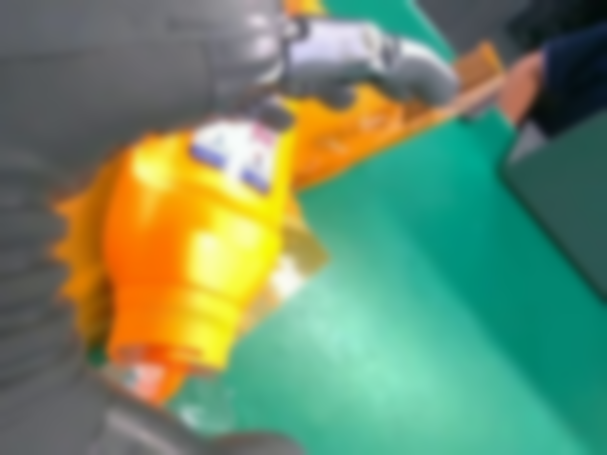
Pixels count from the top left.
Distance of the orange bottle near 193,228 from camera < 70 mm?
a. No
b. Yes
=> a
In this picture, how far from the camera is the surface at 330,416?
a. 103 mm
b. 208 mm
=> b
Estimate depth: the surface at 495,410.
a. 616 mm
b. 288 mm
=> b
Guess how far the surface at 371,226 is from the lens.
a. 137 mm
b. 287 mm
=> b
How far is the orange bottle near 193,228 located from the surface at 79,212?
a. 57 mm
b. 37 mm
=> a
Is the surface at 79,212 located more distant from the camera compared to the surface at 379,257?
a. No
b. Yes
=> a
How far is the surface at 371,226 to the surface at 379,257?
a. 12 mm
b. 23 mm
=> b
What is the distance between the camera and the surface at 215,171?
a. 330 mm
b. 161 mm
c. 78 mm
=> b
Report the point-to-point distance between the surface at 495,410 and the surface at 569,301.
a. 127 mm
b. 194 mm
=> b
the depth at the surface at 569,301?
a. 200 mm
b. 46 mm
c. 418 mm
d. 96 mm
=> c
